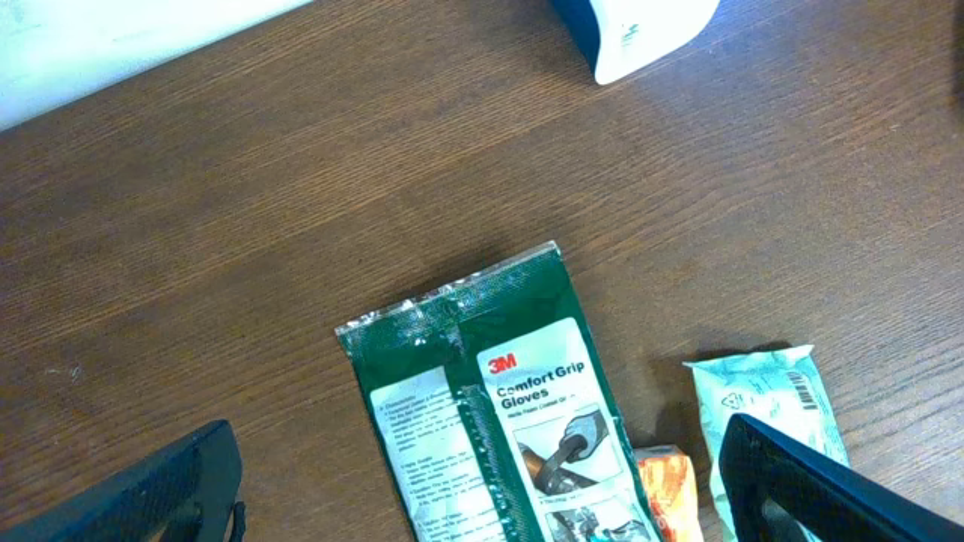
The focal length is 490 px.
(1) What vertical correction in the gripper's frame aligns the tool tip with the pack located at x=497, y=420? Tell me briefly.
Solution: The gripper should go 12.1 cm down.
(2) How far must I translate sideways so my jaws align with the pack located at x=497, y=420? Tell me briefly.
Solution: Best guess: 0.8 cm to the right.
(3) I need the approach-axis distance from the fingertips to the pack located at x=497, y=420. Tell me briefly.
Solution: 13.7 cm.
